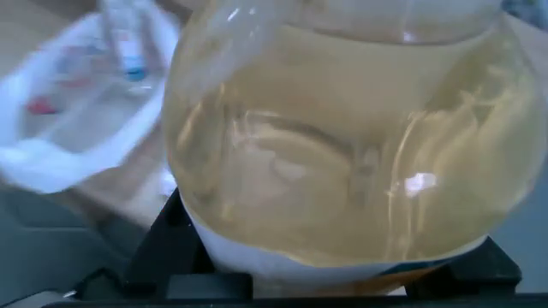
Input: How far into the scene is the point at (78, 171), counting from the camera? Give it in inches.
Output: It's 14.8 inches away.
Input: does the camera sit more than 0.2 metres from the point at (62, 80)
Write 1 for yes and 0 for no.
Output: 1
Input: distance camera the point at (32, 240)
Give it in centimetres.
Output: Somewhere near 85.3 centimetres.
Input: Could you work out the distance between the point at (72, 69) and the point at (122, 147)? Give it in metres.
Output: ~0.164 metres
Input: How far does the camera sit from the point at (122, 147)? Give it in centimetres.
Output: It's roughly 41.9 centimetres from the lens.
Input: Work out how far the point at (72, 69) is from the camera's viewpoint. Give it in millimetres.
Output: I'd say 448 millimetres.
